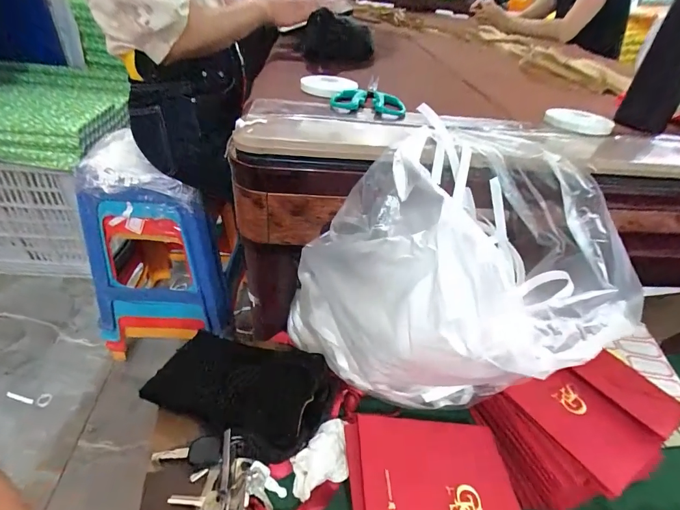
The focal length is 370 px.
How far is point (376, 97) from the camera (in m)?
0.50
